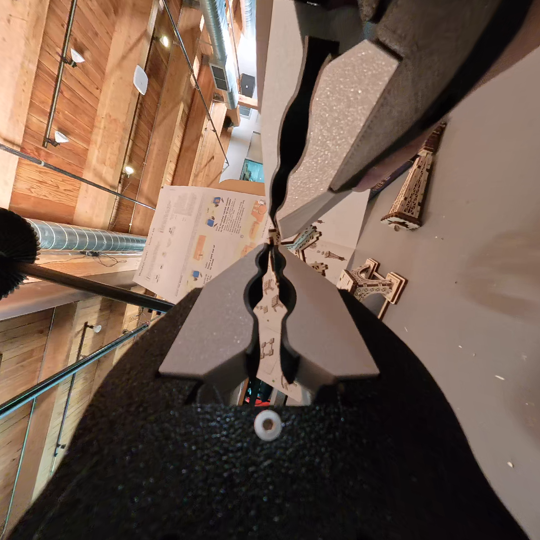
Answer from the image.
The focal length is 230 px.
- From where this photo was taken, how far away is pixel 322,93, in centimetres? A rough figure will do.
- Estimated at 8 cm.
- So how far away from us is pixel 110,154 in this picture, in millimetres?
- Around 2991 mm.
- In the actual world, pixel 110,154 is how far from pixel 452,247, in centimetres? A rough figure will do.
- The distance is about 391 cm.
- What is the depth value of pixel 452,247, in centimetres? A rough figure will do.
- 16 cm.
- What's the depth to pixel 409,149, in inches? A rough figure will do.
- Roughly 3 in.
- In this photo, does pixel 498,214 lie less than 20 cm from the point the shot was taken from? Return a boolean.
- true
